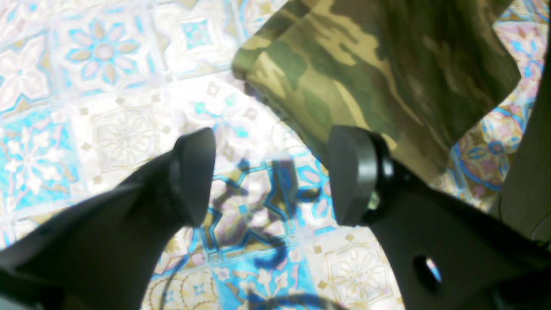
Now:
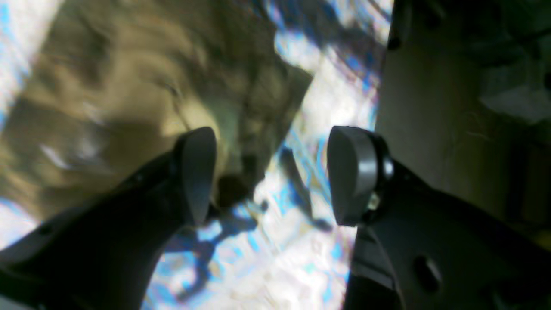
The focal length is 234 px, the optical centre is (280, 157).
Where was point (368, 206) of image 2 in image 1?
on the gripper
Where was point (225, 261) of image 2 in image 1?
hidden
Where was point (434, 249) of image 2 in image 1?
on the gripper
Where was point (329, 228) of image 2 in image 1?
hidden
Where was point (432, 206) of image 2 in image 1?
on the gripper
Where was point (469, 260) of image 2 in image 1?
on the gripper
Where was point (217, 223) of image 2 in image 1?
hidden
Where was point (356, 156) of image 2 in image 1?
on the gripper
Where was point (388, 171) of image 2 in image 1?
on the gripper
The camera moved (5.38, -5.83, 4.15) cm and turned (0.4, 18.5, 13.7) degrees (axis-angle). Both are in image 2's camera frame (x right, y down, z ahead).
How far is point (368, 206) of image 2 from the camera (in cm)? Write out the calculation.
Same point in image 1: it moves with the camera, so can't triangulate
Depth ≈ 8.0 cm
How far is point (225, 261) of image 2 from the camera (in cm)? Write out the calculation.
Same point in image 1: hidden, so can't triangulate
Depth ≈ 20.3 cm
